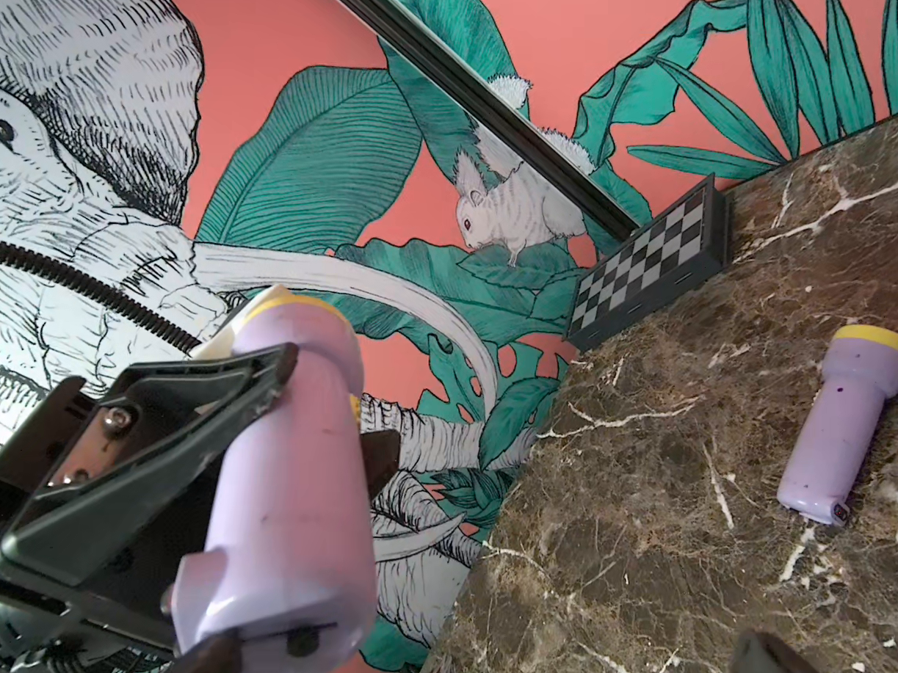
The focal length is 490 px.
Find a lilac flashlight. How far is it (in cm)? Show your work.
Position in the image: (869, 356)
Endpoints: (804, 514), (882, 328)
Apparent span = √((882 − 804)² + (514 − 328)²) = 202 px
Real span ≈ 12.1 cm
Distance from the camera = focal length × real span / apparent span = 490 × 12.1 / 202 = 29.4 cm
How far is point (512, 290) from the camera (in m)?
0.77
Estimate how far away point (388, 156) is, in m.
0.71
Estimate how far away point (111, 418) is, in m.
0.15
